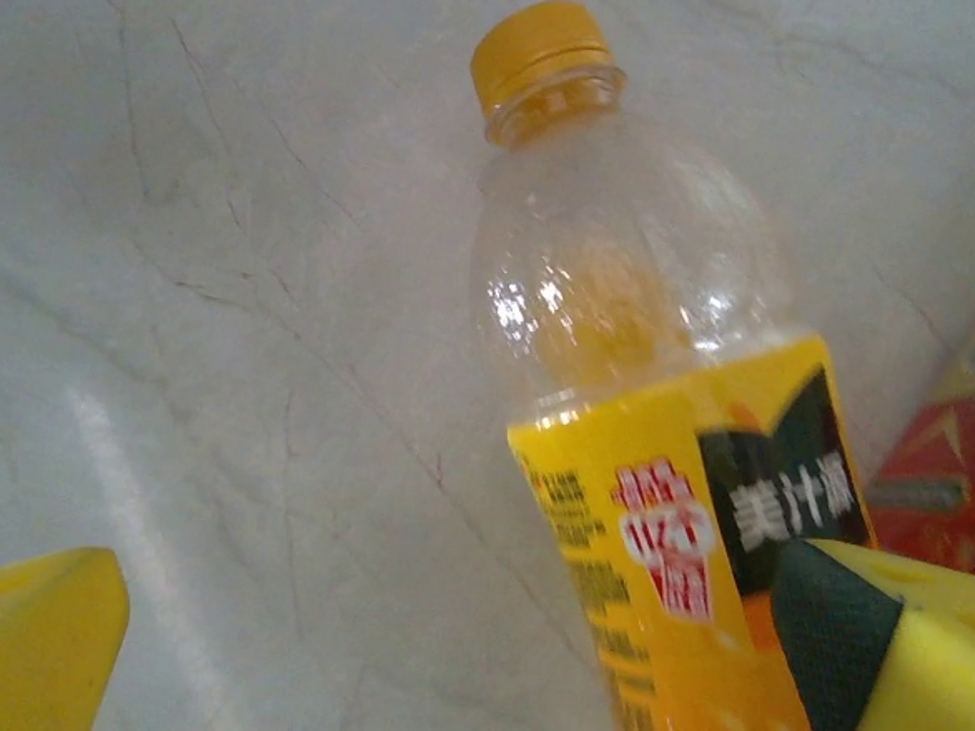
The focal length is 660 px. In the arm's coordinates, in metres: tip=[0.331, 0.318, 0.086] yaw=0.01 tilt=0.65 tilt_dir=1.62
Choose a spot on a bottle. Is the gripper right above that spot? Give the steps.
Bottle: at (674, 435)
Where the gripper would land: (458, 530)
Offset right in the picture: about 0.035 m
Offset up in the picture: about 0.020 m
Picture right, in the arm's axes = (cos(yaw), sin(yaw)) = (cos(0.01), sin(0.01)) = (1.000, 0.010)
Picture up, in the arm's axes = (-sin(yaw), cos(yaw)) = (-0.010, 1.000)
Move = offset right * picture right + offset up * picture up = 0.035 * (1.000, 0.010) + 0.020 * (-0.010, 1.000) = (0.035, 0.020) m
Target = tip + move = (0.331, 0.318) + (0.035, 0.020) = (0.366, 0.338) m
Length of the move = sqrt(0.035^2 + 0.020^2) = 0.040 m
Lined up (within 0.02 m)? 0.040 >= 0.02, so no
